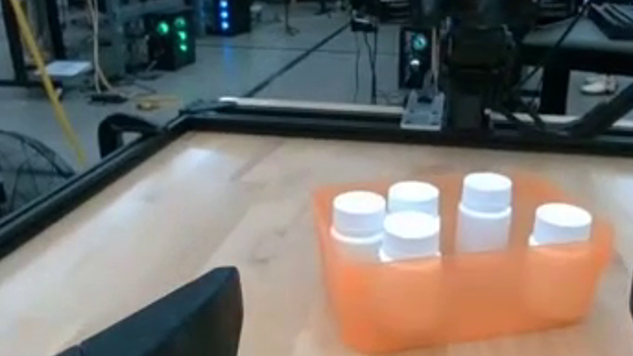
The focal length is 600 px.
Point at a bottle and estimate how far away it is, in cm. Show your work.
Position in the image: (486, 205)
Endpoints: (460, 213), (510, 213)
Span in the image = 510 − 460 = 50 px
Real span ≈ 3.6 cm
Depth = focal length × real span ÷ span in the image = 600 × 3.6 ÷ 50 = 43.2 cm
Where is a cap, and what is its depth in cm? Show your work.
Position in the image: (358, 207)
Endpoints: (333, 213), (384, 213)
Span in the image = 384 − 333 = 51 px
Real span ≈ 3.4 cm
Depth = focal length × real span ÷ span in the image = 600 × 3.4 ÷ 51 = 40.0 cm
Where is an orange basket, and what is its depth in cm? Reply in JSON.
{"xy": [456, 297], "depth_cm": 36.3}
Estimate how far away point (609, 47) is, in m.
1.140
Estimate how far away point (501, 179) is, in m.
0.446
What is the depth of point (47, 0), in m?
3.691
